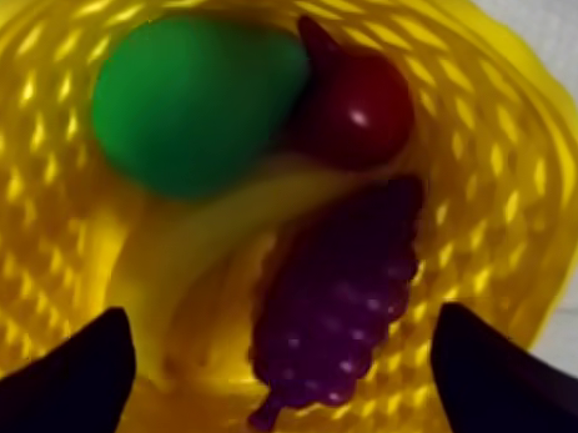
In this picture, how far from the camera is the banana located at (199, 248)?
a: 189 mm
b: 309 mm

a

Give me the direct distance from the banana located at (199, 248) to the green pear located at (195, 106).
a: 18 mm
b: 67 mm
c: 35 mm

b

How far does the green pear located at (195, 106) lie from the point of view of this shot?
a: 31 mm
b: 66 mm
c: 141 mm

c

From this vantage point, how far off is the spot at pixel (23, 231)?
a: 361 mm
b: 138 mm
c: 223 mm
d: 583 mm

b

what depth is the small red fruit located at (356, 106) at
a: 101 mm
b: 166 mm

b

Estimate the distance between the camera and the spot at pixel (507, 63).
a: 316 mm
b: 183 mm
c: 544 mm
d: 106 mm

d

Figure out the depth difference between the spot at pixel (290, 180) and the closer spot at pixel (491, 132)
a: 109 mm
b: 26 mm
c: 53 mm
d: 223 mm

b

